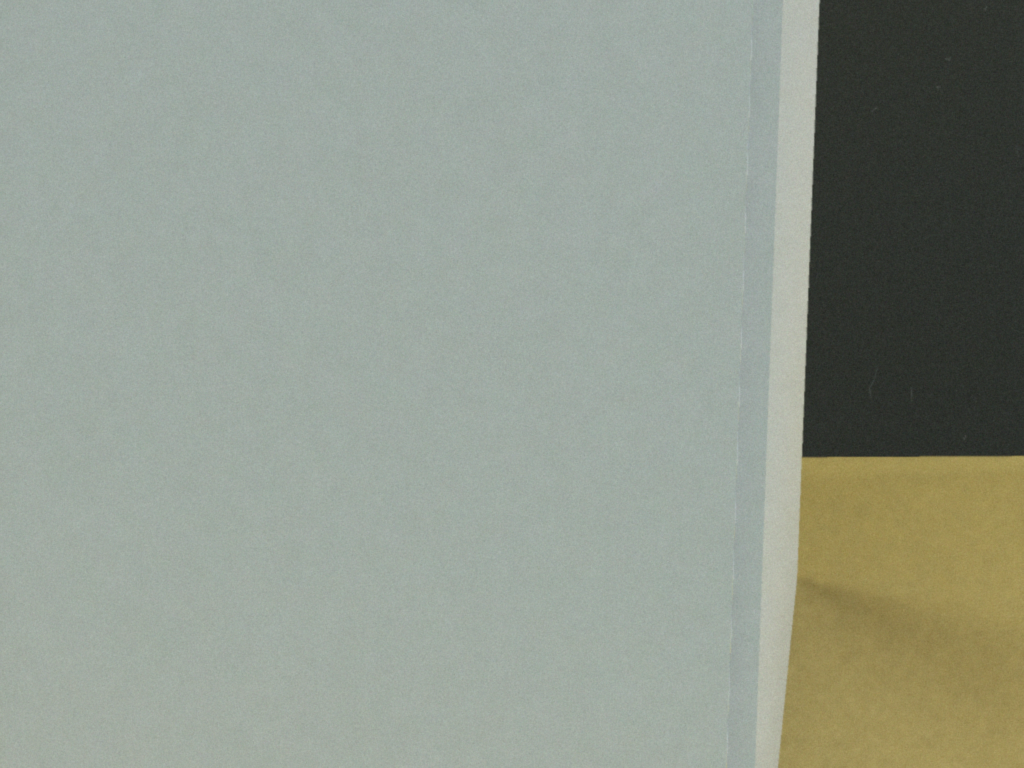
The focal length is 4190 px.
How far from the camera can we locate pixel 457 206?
0.688 m

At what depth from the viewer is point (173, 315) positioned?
2.289 feet

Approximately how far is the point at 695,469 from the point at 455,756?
2.59 inches

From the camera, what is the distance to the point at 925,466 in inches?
44.67

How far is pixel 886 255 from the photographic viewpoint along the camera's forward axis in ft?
4.762

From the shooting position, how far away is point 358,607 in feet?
2.321

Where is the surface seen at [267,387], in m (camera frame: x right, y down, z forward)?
(-0.041, 0.001, 0.699)

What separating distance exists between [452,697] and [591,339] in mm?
67

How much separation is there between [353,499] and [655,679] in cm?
5.9

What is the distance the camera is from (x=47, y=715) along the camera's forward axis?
718 millimetres

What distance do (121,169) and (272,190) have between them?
1.00 inches

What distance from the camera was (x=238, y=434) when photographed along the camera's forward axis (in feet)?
2.302

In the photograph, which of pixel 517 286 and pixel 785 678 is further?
pixel 785 678

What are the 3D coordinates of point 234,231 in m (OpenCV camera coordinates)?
(-0.046, -0.025, 0.693)

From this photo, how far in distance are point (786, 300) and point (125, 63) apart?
0.161m

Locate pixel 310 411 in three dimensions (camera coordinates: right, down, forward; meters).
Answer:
(-0.034, 0.005, 0.700)

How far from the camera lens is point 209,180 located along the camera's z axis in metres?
0.691

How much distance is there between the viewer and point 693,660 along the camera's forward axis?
2.310 ft

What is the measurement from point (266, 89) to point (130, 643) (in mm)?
99
